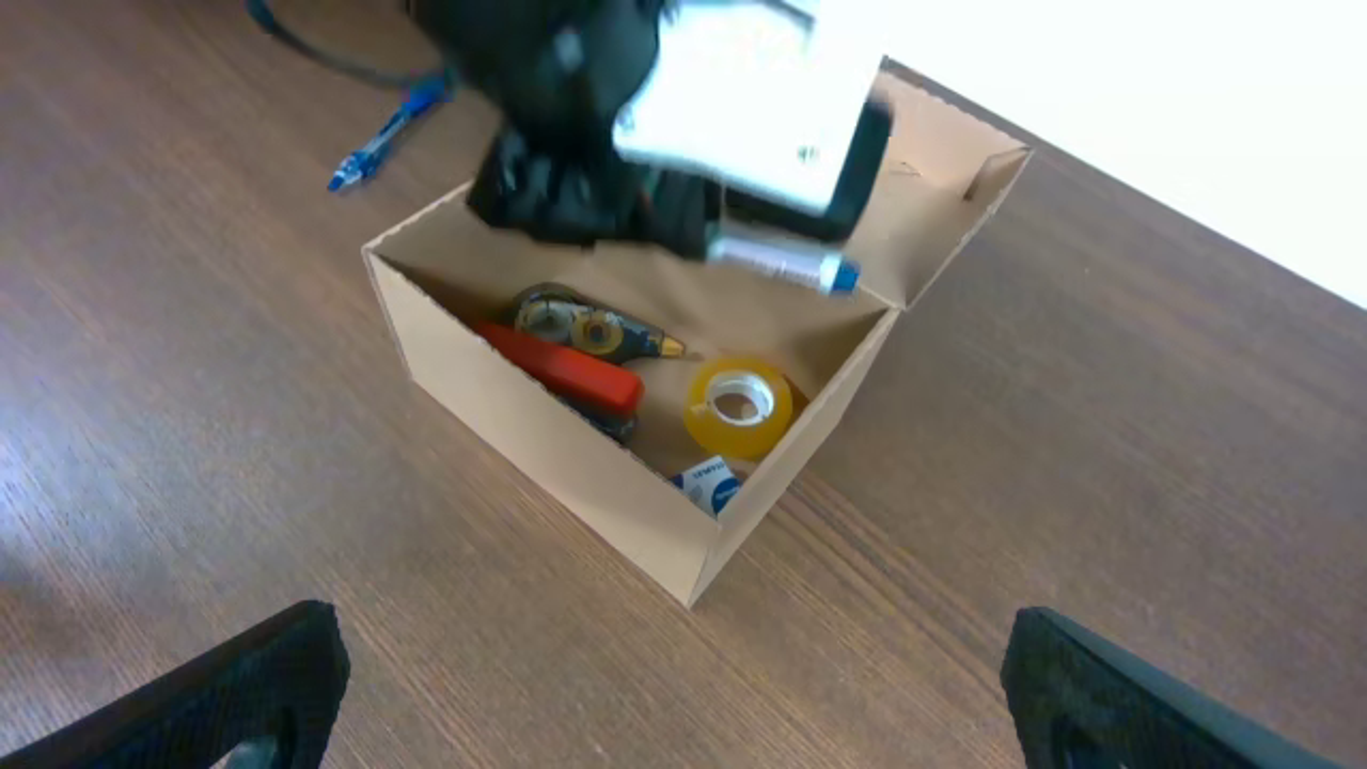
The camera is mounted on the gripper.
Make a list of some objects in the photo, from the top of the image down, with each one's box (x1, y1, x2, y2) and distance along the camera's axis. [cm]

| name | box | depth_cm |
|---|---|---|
| cardboard box | [363, 73, 1030, 605] | 38.2 |
| red marker | [474, 323, 643, 419] | 33.8 |
| yellow tape roll | [684, 357, 792, 459] | 37.9 |

